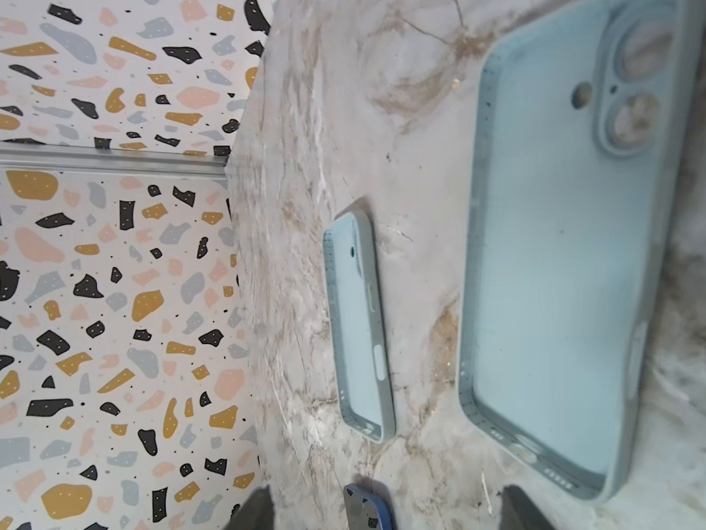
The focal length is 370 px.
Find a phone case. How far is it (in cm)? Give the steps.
Location: (566, 262)
Edges: (468, 208), (666, 241)
Size in pixels = √((666 − 468)² + (241 − 208)²) = 201 px
Physical size ≈ 7.7 cm
Distance = focal length × physical size ÷ size in pixels = 370 × 7.7 ÷ 201 = 14.2 cm
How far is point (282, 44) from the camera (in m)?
0.378
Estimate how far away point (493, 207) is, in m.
0.161
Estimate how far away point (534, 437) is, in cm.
15.2
